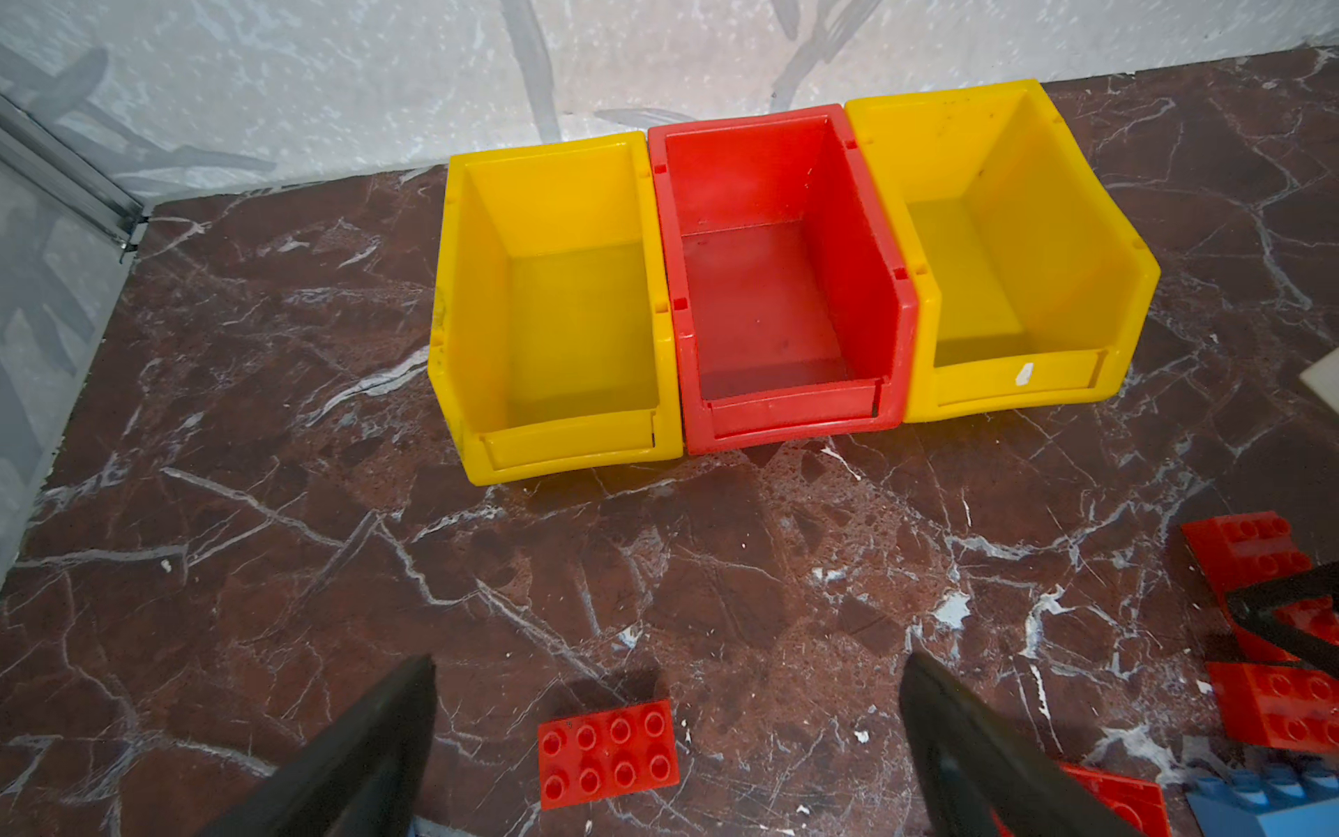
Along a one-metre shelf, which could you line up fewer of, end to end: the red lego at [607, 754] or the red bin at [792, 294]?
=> the red bin
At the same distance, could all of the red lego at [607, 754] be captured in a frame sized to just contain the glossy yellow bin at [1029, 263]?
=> yes
